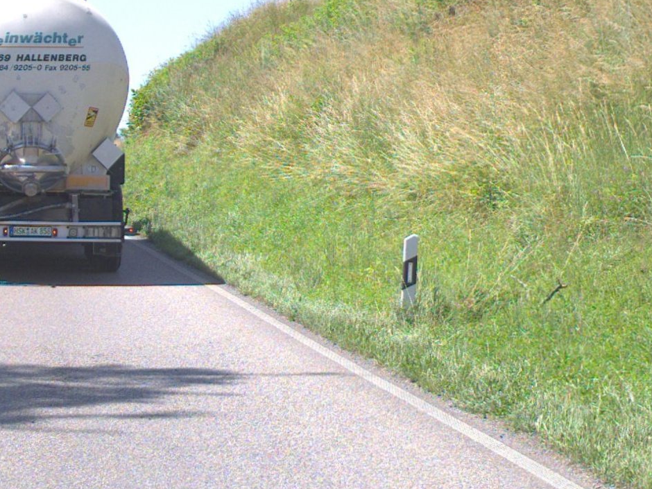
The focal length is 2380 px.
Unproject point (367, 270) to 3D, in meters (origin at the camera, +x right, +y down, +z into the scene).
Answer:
(0.48, 0.30, 27.58)

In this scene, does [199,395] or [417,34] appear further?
[417,34]

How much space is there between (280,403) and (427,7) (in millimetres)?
33081

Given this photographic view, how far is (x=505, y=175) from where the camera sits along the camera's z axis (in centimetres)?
2790

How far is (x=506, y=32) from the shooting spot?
3829 cm

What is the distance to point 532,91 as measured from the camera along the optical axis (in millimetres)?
30479

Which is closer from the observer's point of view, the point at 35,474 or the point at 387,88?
the point at 35,474

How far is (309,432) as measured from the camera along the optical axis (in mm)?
13895

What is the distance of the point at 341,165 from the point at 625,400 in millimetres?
24172

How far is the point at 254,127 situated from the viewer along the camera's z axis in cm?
4895

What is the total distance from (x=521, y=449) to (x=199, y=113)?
42003 millimetres

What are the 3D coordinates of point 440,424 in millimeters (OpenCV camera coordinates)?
(682, 1067, 14238)

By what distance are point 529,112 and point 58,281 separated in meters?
6.05

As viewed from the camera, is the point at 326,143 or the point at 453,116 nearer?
the point at 453,116

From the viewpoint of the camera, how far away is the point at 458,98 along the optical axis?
106ft

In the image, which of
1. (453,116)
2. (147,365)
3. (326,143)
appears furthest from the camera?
(326,143)

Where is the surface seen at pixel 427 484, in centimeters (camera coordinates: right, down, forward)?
(49, 116, 1159)

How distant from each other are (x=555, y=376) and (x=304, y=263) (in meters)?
14.5

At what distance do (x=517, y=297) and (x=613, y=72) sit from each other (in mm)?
6558

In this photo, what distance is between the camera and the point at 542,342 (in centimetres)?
1793

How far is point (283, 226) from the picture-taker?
35.5 m

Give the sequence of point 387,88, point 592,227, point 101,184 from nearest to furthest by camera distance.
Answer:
1. point 592,227
2. point 101,184
3. point 387,88

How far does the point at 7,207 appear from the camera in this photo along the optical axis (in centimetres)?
2936
